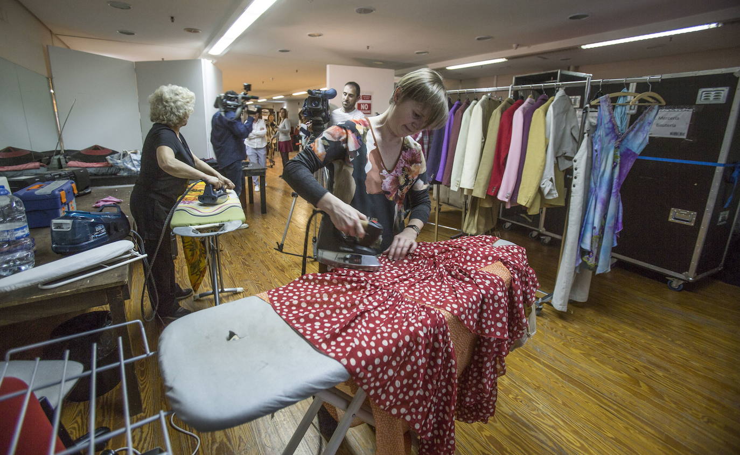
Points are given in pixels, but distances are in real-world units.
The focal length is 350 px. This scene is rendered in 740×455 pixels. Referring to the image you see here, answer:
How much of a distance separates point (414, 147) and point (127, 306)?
7.59ft

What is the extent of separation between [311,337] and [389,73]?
20.4 feet

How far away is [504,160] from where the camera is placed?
8.49 feet

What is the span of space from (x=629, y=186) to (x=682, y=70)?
523 cm

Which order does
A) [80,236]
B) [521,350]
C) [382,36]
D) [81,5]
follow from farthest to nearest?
[382,36], [81,5], [521,350], [80,236]

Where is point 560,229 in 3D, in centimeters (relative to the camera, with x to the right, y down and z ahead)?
(200, 2, 363)

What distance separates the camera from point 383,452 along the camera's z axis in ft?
2.95

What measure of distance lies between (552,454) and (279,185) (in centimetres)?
616

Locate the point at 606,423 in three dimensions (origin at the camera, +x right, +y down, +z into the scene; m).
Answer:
(1.06, 0.87, 1.54)

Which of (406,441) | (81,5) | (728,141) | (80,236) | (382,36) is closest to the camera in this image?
(406,441)

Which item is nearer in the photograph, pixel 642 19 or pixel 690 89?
pixel 690 89

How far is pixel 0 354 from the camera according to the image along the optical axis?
1622mm

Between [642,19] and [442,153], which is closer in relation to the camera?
[442,153]

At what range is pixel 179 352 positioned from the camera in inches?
26.4

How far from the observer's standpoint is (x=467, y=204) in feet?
12.1

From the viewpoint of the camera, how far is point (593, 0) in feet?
11.9

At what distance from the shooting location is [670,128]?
8.99 feet

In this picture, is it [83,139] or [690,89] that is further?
[83,139]

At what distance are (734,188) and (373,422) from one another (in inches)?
134

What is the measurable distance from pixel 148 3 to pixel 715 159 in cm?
557

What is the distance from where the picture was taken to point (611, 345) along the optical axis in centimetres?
209

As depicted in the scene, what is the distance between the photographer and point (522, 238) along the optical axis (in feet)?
13.0

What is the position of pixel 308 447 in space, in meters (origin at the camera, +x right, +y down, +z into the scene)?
(-0.25, 0.90, 1.43)
